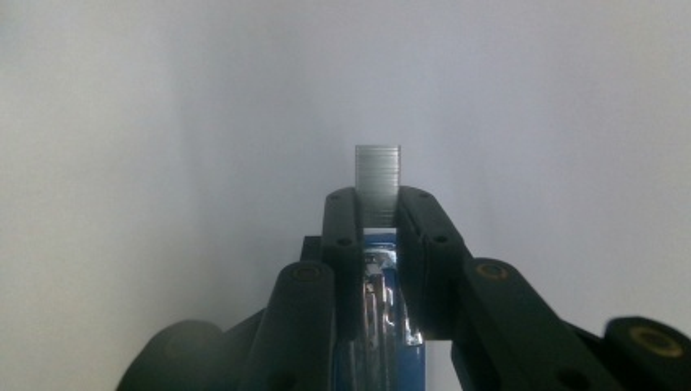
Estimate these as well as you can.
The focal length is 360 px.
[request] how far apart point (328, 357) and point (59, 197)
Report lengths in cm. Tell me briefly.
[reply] I get 18.7 cm.
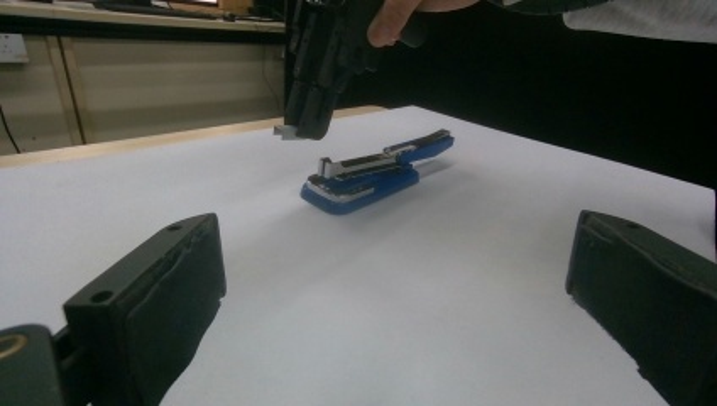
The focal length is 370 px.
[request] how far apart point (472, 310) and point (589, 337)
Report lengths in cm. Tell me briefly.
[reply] I get 7.2 cm.
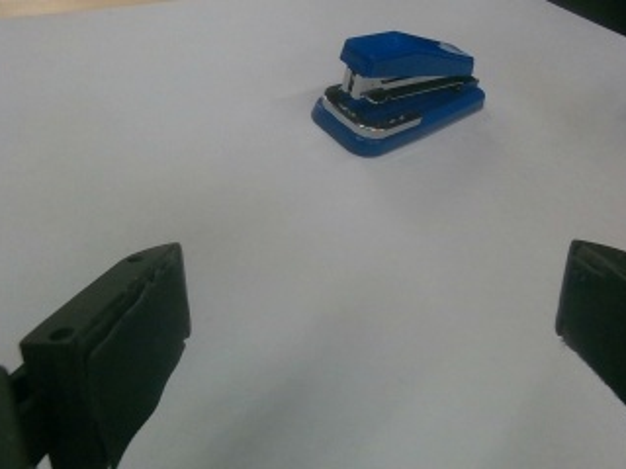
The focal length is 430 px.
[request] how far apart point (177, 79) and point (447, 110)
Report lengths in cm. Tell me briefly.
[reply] I get 18.1 cm.
